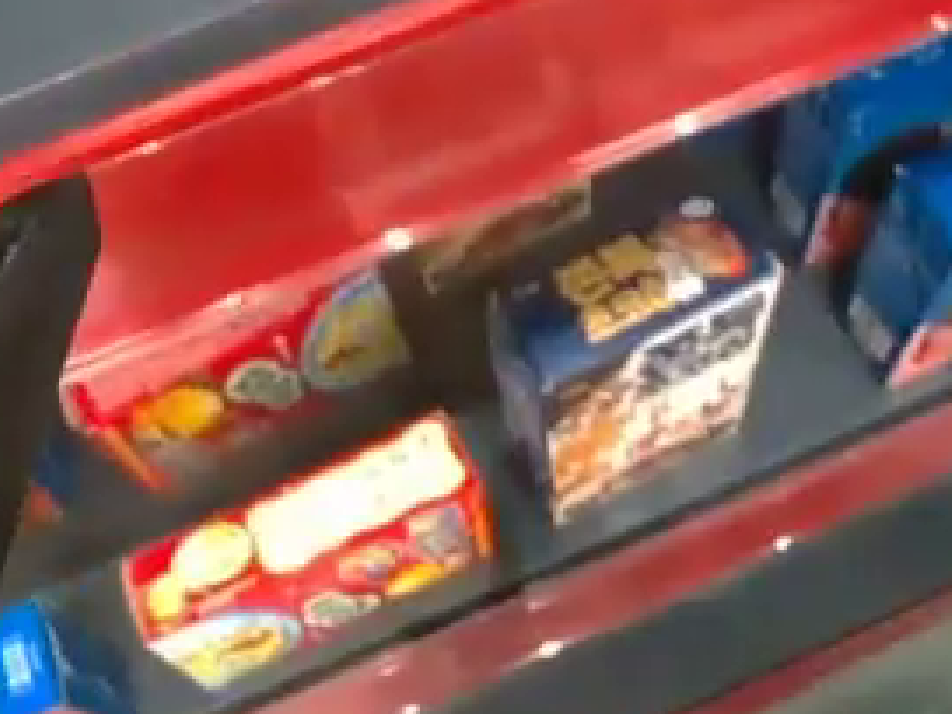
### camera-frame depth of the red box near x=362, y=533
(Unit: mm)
It's roughly 448 mm from the lens.

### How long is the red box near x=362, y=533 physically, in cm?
Probably 14.4 cm.

